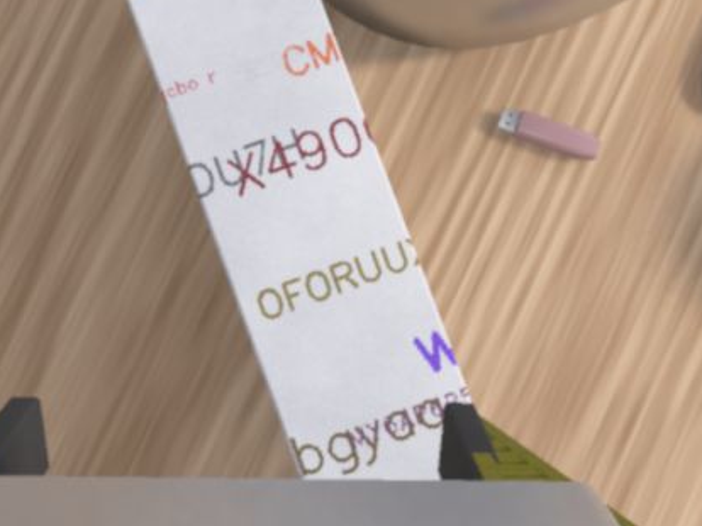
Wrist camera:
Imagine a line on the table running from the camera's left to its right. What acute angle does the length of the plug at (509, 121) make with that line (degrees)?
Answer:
About 19 degrees
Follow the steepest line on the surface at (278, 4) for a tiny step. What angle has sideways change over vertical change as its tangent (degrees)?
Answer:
About 90 degrees
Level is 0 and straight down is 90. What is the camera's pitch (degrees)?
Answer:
About 82 degrees
